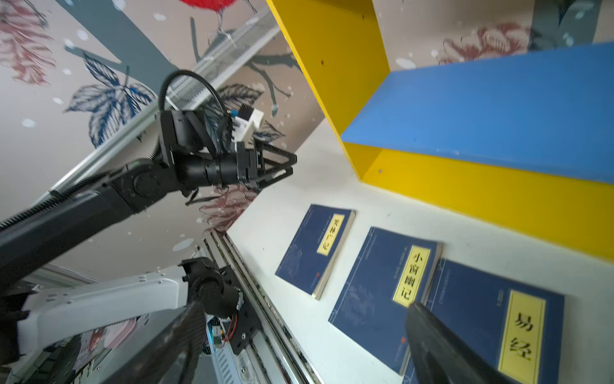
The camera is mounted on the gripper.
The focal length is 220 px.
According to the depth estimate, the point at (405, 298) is 0.33 m from the camera.
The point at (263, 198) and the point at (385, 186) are 0.40 m apart.
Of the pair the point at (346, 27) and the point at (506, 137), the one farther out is the point at (346, 27).
